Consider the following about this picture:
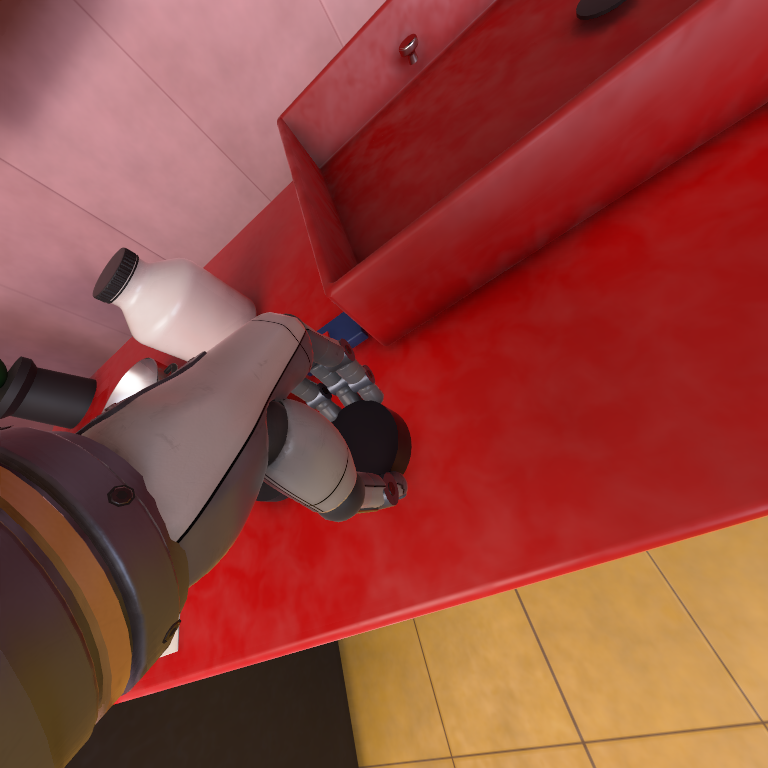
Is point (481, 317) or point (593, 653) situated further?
point (593, 653)

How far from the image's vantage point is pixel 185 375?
3.38 inches

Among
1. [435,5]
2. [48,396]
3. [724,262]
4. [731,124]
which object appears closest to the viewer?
[724,262]

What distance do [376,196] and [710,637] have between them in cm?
130.9

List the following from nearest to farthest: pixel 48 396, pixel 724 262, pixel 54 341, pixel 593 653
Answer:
pixel 724 262
pixel 593 653
pixel 48 396
pixel 54 341

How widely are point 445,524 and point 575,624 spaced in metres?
0.961

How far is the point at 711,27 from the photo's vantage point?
21.9 centimetres

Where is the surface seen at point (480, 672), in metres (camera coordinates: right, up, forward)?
(0.311, -0.930, 0.957)

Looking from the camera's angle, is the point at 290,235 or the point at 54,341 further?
the point at 54,341

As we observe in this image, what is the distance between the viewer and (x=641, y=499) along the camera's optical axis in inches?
9.24

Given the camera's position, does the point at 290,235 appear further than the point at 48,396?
No

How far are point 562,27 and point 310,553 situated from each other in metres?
0.820

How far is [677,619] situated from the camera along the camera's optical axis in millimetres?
789

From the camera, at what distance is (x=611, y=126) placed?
25.7 centimetres

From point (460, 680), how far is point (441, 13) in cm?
171.0

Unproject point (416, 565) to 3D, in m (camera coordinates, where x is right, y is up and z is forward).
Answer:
(0.033, -0.185, 0.303)

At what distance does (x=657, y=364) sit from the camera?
0.258m

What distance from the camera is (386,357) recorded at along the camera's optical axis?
0.415m

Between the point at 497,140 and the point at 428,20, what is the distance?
34.3 cm

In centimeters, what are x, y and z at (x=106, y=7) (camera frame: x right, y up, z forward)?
(-68.8, 93.4, 73.6)

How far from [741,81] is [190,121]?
128.0 centimetres

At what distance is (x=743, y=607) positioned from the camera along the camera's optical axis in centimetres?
74.2

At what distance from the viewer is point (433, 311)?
384mm
